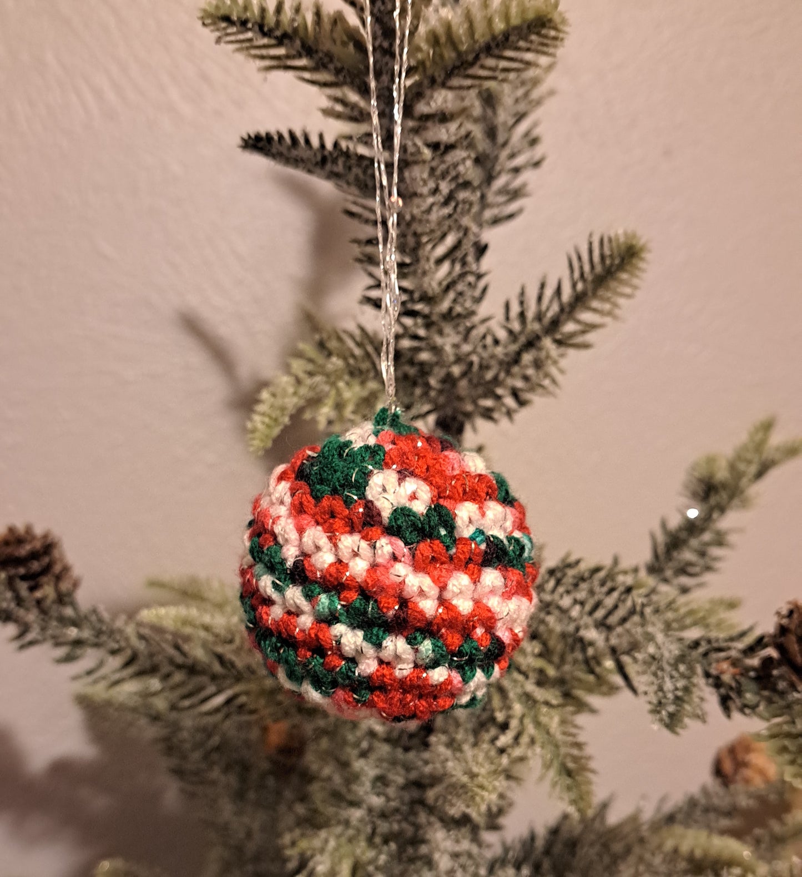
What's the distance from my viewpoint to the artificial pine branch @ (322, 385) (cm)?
23.7
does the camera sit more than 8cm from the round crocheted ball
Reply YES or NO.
YES.
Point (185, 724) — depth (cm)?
27.7
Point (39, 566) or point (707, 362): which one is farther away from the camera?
point (707, 362)
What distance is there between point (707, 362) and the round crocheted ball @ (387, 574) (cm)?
19.5
